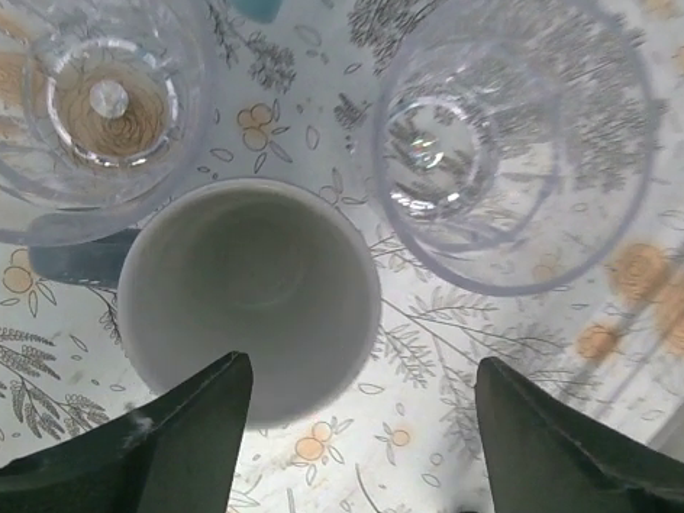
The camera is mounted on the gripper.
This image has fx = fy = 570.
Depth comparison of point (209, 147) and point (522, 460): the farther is point (209, 147).
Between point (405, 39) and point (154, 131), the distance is 4.1 inches.
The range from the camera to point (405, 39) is 9.1 inches.
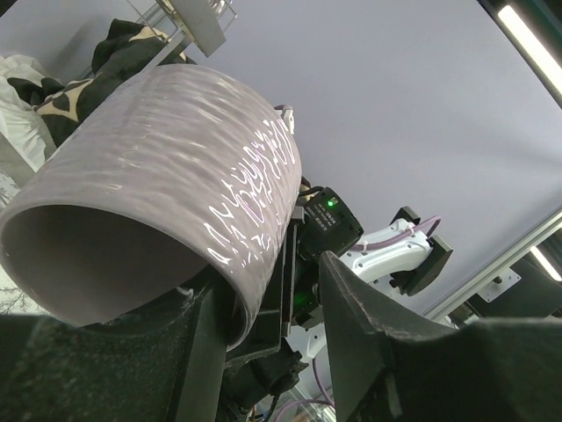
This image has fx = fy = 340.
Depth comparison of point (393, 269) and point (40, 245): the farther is point (393, 269).
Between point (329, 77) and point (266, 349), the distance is 30.4 inches.
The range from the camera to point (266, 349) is 8.0 inches.
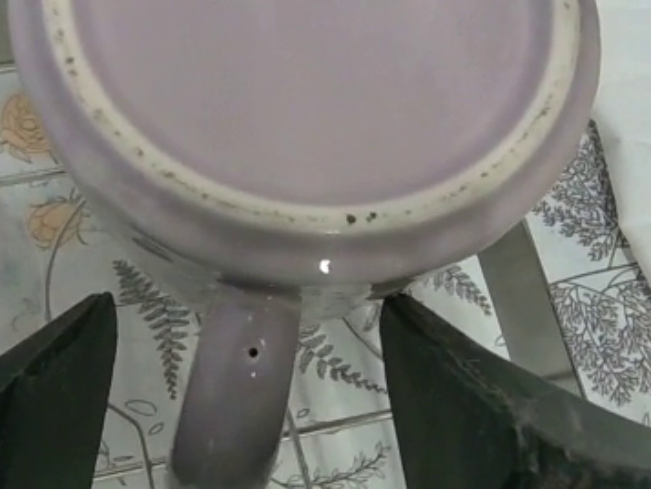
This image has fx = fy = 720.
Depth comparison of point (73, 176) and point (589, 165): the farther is point (589, 165).
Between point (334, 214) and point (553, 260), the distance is 6.9 inches.
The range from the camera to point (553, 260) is 10.3 inches.
